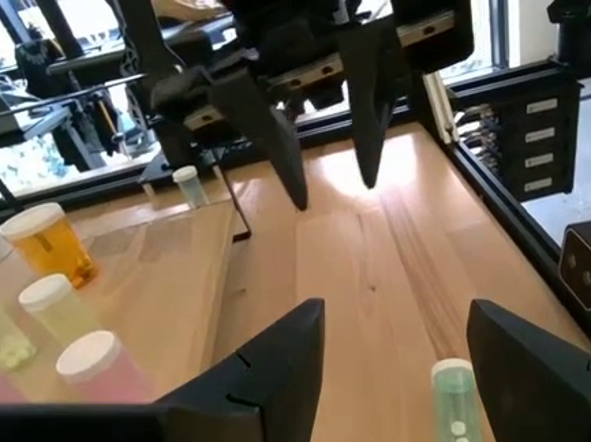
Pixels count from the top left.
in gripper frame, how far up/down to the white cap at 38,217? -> Move 4.2 cm down.
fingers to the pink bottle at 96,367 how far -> The pink bottle at 96,367 is 16.5 cm away.
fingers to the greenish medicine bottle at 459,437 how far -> The greenish medicine bottle at 459,437 is 16.1 cm away.
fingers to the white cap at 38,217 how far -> The white cap at 38,217 is 36.7 cm away.
